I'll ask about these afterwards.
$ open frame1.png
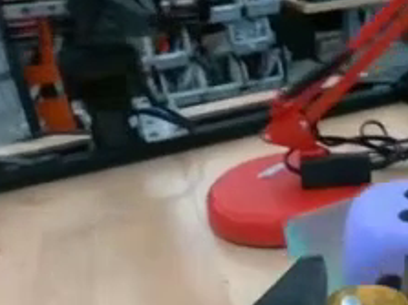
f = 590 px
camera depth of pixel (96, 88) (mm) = 671
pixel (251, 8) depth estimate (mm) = 2114
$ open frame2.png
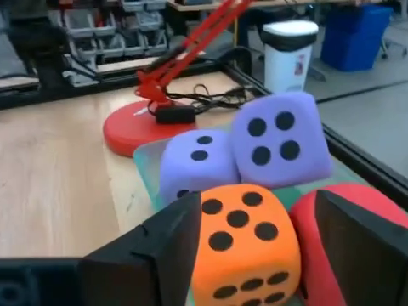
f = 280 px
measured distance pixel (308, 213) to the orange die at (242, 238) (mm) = 49
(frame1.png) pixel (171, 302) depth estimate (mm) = 421
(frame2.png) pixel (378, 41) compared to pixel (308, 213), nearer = pixel (308, 213)
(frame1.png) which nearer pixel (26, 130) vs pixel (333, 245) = pixel (333, 245)
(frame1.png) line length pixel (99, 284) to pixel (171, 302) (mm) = 71
